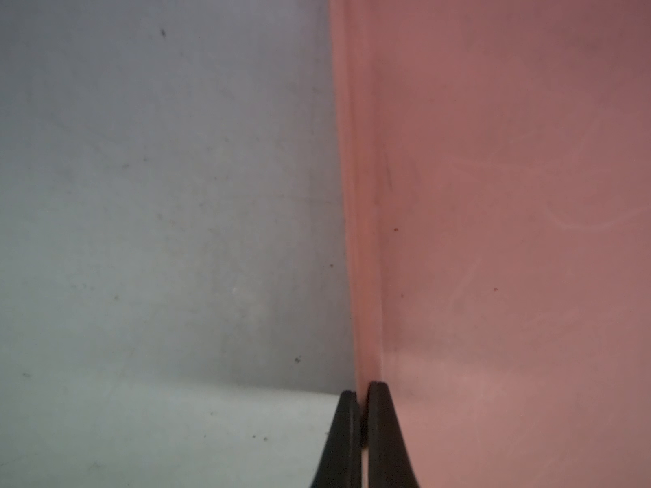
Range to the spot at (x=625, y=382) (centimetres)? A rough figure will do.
10 cm.
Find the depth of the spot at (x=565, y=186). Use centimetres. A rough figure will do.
8 cm.
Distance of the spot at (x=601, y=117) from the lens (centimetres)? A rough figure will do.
7 cm.
